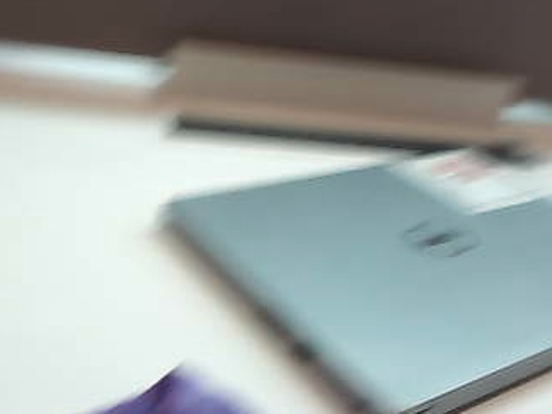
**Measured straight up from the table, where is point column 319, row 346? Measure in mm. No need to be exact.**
20 mm

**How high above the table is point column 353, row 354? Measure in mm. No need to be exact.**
20 mm

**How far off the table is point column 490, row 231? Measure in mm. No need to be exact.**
20 mm

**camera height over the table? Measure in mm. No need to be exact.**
269 mm

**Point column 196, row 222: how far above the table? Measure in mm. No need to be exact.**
20 mm

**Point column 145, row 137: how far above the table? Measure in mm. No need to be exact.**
0 mm

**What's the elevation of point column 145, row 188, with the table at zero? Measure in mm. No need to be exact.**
0 mm

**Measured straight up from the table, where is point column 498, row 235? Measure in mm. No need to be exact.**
20 mm

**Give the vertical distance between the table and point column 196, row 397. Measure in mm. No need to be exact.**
27 mm

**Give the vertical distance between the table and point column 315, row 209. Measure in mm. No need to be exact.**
21 mm

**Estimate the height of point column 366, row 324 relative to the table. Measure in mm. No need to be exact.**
20 mm

